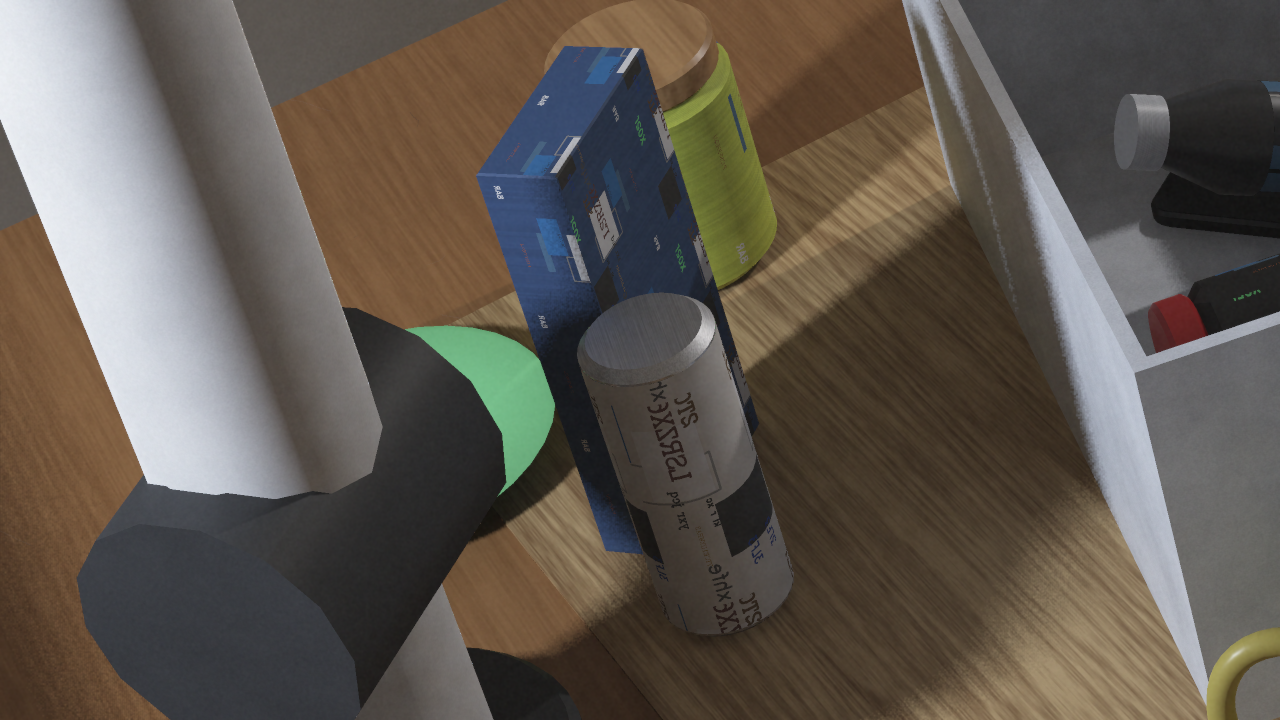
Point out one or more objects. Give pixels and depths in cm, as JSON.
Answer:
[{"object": "bottle", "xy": [1206, 136], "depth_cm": 167.2}]

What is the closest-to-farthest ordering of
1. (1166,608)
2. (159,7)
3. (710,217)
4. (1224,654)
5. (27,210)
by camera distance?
(159,7), (1224,654), (1166,608), (710,217), (27,210)

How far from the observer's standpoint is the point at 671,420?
5.153 ft

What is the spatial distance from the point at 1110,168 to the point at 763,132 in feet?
0.576

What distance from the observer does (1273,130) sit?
1.673 m

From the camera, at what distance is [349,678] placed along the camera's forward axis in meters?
1.447

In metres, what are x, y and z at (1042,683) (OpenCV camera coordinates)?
(0.149, 0.119, 1.572)

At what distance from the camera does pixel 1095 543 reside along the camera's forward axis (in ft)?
5.335

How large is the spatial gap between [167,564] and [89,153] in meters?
0.165

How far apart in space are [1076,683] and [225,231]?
384 millimetres

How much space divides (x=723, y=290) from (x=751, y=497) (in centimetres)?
22.3

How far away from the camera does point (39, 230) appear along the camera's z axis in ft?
6.549

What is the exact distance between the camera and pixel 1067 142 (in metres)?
1.826

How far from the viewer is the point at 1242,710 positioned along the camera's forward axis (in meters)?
1.521

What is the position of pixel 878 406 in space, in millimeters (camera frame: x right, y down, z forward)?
(97, 19, 1726)

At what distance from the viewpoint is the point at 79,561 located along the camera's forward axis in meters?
1.786

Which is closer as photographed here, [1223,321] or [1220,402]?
[1220,402]

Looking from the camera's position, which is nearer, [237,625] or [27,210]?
[237,625]
